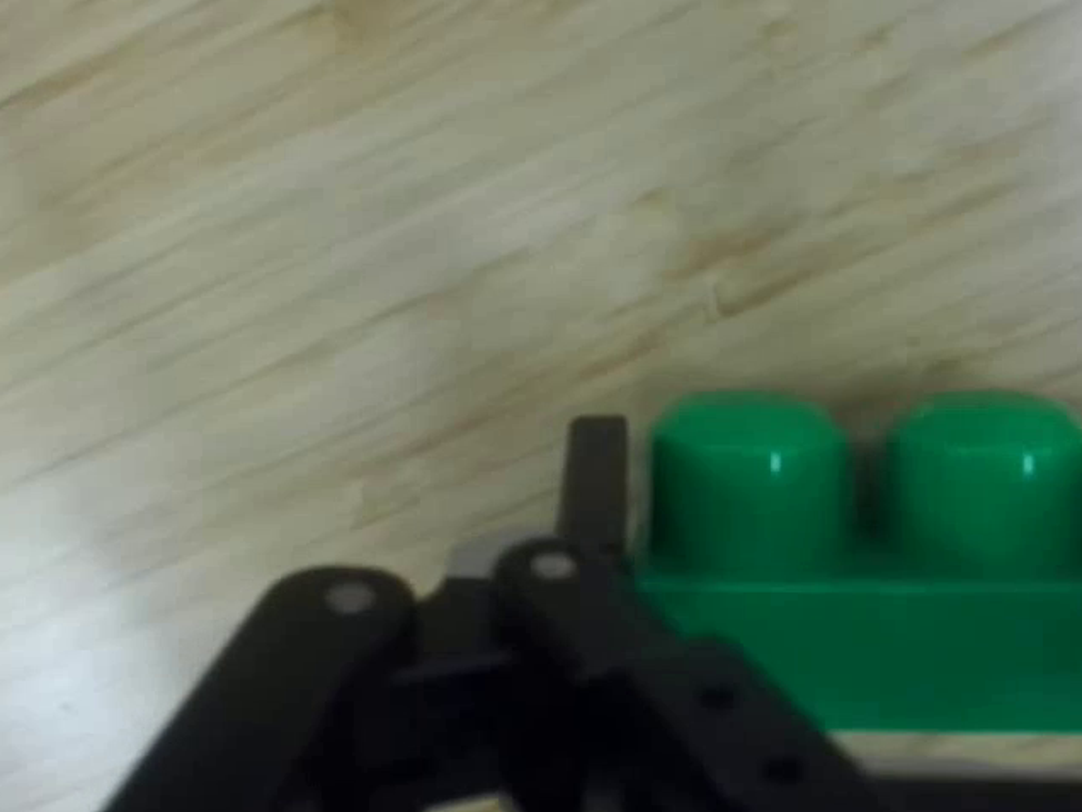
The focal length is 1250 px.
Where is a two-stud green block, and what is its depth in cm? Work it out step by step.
Position in the image: (945, 617)
Edges: (891, 431), (891, 729)
Apparent span = 729 - 431 = 298 px
Real span ≈ 3.7 cm
Depth = focal length × real span / apparent span = 1250 × 3.7 / 298 = 15.5 cm
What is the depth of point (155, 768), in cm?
9.1
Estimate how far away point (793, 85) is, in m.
0.18
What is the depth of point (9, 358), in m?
0.19
